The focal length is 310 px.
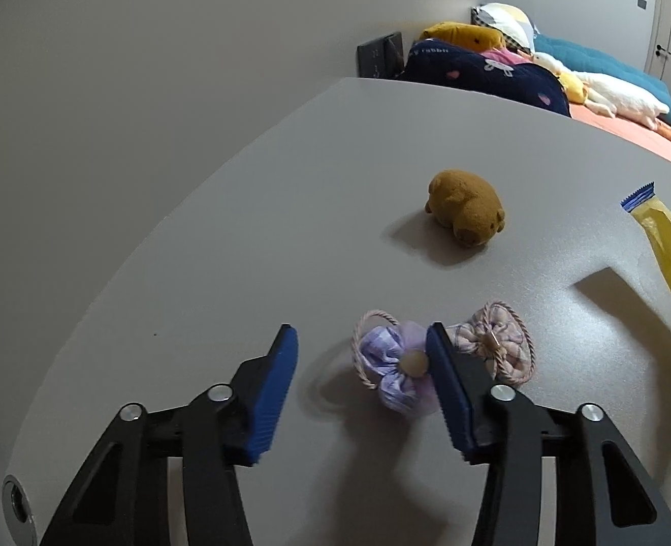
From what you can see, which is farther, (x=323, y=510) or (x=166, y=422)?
(x=323, y=510)

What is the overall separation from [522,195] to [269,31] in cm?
26.8

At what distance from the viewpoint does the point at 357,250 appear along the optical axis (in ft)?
0.56

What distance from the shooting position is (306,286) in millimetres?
161

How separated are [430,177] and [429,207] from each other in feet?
0.16

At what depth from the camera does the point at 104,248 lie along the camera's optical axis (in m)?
0.18

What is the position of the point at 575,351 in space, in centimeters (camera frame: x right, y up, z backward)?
(11.3, -3.9, -11.4)

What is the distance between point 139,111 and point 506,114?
336mm

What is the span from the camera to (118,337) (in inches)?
6.09

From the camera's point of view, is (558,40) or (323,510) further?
(558,40)

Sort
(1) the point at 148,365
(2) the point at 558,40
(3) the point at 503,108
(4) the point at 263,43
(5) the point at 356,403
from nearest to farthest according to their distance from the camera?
(5) the point at 356,403
(1) the point at 148,365
(4) the point at 263,43
(3) the point at 503,108
(2) the point at 558,40

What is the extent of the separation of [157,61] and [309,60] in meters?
0.20

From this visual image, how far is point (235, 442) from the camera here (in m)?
0.07

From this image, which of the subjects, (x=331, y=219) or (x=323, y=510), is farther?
(x=331, y=219)

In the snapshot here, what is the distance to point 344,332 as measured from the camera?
143mm

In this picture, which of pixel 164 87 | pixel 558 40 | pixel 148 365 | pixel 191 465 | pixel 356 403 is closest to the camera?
pixel 191 465

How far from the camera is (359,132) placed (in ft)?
0.84

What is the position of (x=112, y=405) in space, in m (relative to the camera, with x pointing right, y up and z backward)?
(-0.124, -0.072, -0.128)

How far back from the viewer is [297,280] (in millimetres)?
164

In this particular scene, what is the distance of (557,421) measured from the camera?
6.4 cm

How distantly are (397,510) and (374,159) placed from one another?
223 millimetres

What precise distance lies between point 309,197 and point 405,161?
0.08 meters

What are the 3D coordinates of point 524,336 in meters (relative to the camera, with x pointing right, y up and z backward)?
(0.083, -0.029, -0.119)
